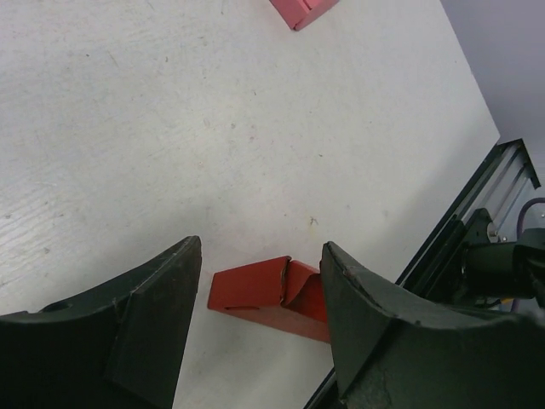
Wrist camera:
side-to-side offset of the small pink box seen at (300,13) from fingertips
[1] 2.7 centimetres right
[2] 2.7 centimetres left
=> [1]
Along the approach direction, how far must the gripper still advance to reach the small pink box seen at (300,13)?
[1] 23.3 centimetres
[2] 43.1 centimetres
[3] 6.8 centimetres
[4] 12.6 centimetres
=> [1]
